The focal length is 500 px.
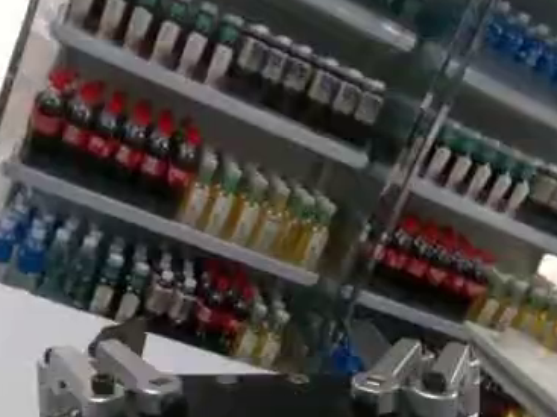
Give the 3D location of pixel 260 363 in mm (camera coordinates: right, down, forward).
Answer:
(-57, 450, 1459)

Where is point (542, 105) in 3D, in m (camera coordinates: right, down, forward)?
(0.755, -0.298, 1.529)

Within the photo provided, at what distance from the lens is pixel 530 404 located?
119.5 cm

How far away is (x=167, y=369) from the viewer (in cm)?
53.2

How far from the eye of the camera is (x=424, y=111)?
1291 millimetres

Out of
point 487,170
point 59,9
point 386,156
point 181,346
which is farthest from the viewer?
point 487,170

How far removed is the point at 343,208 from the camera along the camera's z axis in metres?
1.452

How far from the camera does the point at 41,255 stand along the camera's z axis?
122.9 centimetres

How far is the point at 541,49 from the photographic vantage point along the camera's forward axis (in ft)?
5.040

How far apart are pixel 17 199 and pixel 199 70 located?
65.8cm

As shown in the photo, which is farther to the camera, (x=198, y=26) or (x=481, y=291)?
(x=481, y=291)

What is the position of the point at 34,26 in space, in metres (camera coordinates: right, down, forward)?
(-0.546, -0.407, 1.059)

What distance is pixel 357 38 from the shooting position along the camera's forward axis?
151.0cm

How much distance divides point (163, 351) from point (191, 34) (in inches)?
36.02

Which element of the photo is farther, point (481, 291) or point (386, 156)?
point (481, 291)

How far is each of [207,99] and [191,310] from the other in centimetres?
58.3

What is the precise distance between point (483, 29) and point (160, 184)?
901 millimetres

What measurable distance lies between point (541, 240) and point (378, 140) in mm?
626

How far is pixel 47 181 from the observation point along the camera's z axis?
46.98 inches

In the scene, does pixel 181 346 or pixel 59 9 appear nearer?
pixel 181 346

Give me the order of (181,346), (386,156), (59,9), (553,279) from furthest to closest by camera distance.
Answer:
(553,279), (386,156), (59,9), (181,346)

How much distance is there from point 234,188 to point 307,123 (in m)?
0.273

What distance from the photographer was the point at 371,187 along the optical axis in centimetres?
138.3
